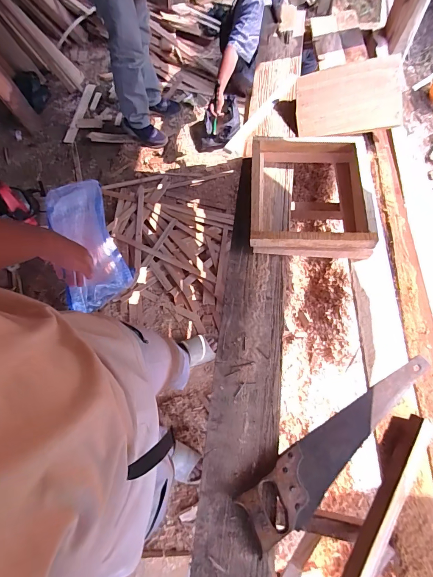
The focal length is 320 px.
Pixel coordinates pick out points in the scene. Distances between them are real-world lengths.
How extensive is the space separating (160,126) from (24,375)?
1.896 m

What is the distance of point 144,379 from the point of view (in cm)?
54.6

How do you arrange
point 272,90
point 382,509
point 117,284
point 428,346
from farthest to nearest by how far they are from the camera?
point 117,284
point 272,90
point 428,346
point 382,509

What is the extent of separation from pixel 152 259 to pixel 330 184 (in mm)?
834

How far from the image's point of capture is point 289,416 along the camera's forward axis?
113.2 cm

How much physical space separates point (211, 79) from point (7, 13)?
1232 mm

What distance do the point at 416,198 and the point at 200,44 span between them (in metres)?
1.618

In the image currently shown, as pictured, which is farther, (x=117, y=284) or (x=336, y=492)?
(x=117, y=284)

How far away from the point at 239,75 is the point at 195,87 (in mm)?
298

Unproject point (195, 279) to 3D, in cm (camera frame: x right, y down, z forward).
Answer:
(-9.6, -4.0, 146.5)

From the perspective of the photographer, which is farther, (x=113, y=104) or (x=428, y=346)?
(x=113, y=104)

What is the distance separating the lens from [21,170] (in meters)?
1.788

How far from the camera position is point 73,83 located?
1923mm

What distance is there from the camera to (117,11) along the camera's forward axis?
1.254m

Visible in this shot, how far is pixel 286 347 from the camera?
3.904 ft

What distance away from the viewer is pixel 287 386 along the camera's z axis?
117.0cm

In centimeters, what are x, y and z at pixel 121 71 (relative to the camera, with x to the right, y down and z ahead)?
(-44.0, -100.1, 147.5)

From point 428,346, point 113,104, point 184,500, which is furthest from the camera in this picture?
point 113,104

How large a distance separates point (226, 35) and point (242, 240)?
1.332 m

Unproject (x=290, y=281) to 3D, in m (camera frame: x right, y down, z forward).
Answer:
(0.282, -0.025, 1.219)

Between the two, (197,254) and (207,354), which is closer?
(207,354)

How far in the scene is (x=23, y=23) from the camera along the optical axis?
187.9 centimetres

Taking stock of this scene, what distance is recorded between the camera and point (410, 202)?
198.4 centimetres
